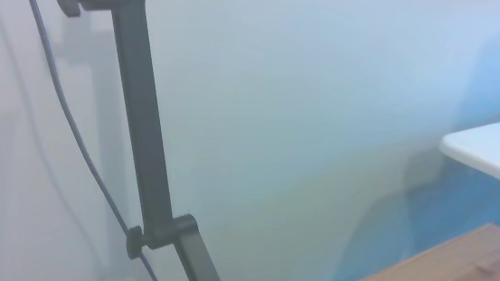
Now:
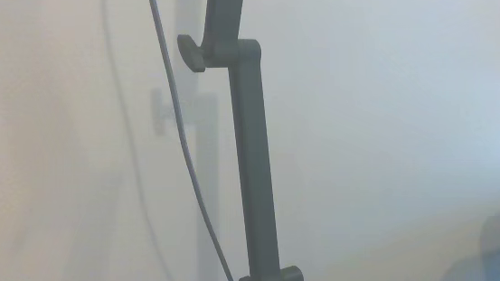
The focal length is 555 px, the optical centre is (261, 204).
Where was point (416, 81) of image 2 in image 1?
[336, 21]
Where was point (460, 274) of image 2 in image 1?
[383, 209]
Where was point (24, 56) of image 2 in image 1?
out of view
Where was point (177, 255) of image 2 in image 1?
[82, 198]
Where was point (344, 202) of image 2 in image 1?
[261, 144]
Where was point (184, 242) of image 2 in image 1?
[89, 186]
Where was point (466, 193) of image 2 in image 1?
[390, 133]
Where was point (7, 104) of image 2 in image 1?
out of view
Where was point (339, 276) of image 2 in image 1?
[258, 214]
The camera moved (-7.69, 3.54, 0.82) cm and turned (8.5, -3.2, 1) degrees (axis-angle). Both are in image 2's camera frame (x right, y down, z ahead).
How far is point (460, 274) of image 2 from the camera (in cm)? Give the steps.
Same point in image 1: (383, 209)
Lens distortion: small
Corrected for the turn = (383, 209) rotated by (-8.5, 3.2, -1) degrees = (419, 290)
Shift in x = 419 - 460 = -41 px
Pixels from centre = 419 - 261 = 158 px
Depth = (focal length × move right - pixels from centre × move ahead) / shift = (555 × (-7.69) - 158 × 0.82) / (-41) = (-4267.95 - 129.56) / (-41) = -4397.51 / (-41) = 107.3 cm
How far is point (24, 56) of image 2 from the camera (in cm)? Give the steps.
Same point in image 1: out of view, so can't triangulate
Depth by eye ≈ 50.6 cm
